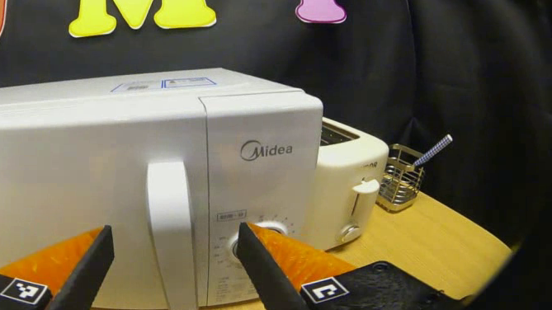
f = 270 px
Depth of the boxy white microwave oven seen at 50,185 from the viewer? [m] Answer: ~0.104 m
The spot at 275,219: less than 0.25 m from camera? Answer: Yes
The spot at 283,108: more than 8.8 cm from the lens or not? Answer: Yes
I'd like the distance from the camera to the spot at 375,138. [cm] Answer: ~31.3 cm
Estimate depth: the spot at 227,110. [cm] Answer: ~12.6 cm
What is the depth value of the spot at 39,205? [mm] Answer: ~106 mm
